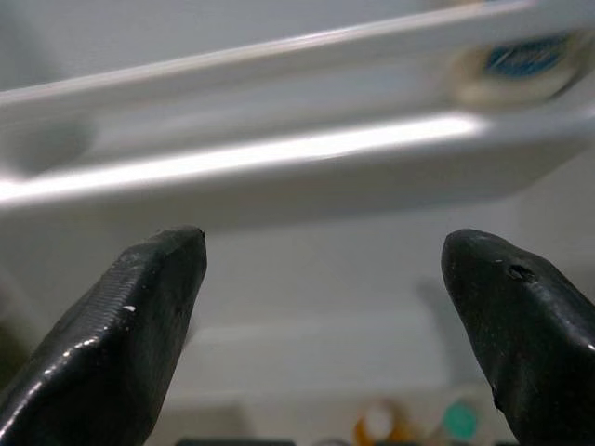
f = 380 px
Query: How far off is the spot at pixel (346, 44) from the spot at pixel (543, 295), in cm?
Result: 12.3
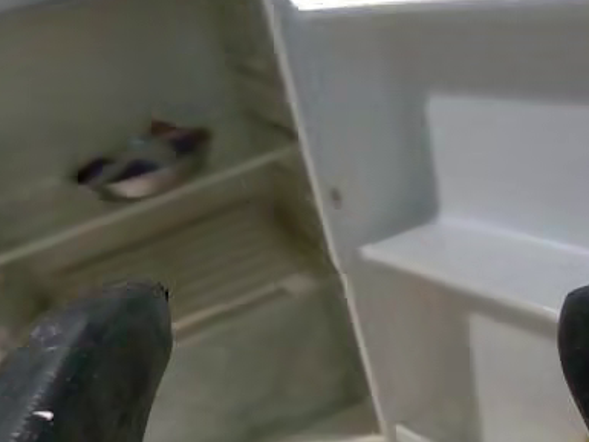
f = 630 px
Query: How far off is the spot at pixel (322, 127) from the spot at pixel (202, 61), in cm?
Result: 46.8
